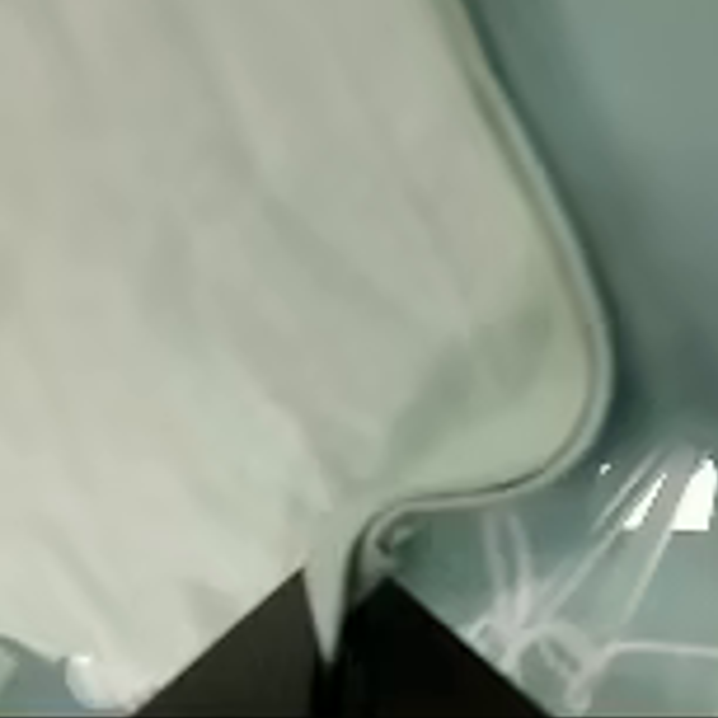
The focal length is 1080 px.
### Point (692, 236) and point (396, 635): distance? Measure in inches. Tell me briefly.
The straight-line distance between point (692, 236) and point (396, 635) is 3in.

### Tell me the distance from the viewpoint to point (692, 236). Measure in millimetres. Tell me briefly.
Relative to the camera, point (692, 236) sits at a depth of 143mm.

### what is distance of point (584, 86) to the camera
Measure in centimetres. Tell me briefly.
The estimated depth of point (584, 86) from the camera is 14cm.

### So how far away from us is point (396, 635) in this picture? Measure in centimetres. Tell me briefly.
Measured from the camera, point (396, 635) is 16cm away.

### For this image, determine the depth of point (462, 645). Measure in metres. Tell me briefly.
The distance from the camera to point (462, 645) is 0.15m.

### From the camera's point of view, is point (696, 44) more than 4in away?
yes

